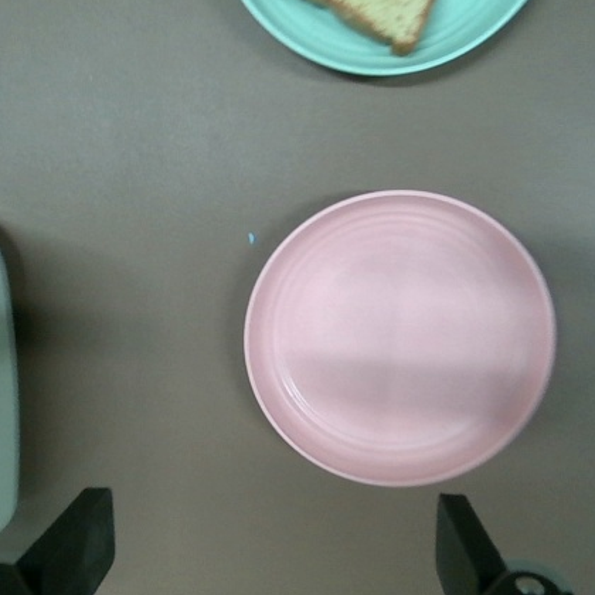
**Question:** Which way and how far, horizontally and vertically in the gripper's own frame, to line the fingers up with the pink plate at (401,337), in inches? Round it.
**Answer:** Right 3 in, up 1 in

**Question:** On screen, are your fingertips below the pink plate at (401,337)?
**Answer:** Yes

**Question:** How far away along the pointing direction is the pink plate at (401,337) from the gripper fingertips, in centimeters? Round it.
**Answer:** Approximately 22 cm

